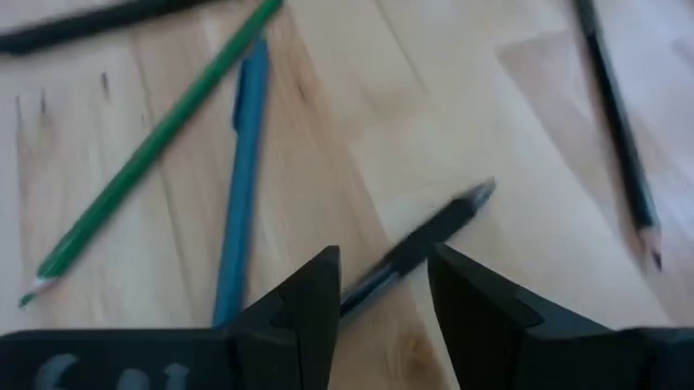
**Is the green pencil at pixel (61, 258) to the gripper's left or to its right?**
left

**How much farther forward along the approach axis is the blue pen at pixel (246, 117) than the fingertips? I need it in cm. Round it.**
6

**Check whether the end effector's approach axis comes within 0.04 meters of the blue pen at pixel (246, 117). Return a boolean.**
False

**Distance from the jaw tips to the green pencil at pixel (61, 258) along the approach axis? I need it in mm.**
21

